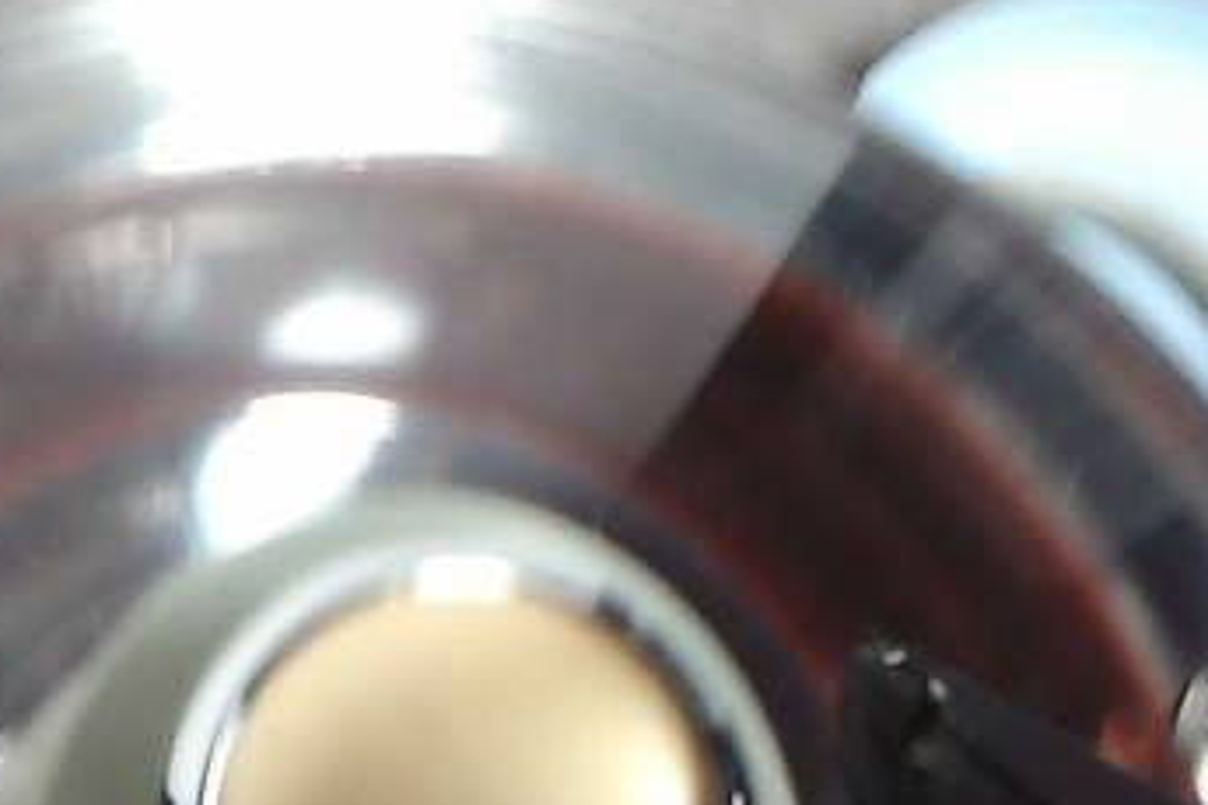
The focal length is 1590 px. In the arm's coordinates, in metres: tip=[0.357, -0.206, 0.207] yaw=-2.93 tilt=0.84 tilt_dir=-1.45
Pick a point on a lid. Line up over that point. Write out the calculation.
Lid: at (618, 439)
Spot straight below the gripper: (435, 755)
Gap right in the picture ~ 0.041 m
Gap up in the picture ~ 0.076 m
Picture right, in the arm's axes = (cos(yaw), sin(yaw)) = (cos(-2.93), sin(-2.93)) = (-0.978, -0.210)
Picture up, in the arm's axes = (-sin(yaw), cos(yaw)) = (0.210, -0.978)
Move = gap right * picture right + gap up * picture up = 0.041 * (-0.978, -0.210) + 0.076 * (0.210, -0.978) = (-0.024, -0.083) m
Goal = tip + move = (0.357, -0.206) + (-0.024, -0.083) = (0.333, -0.289) m
Distance to move = sqrt((-0.024)**2 + (-0.083)**2) = 0.086 m
Lined up before moving (within 0.02 m)? 0.086 >= 0.02, so no
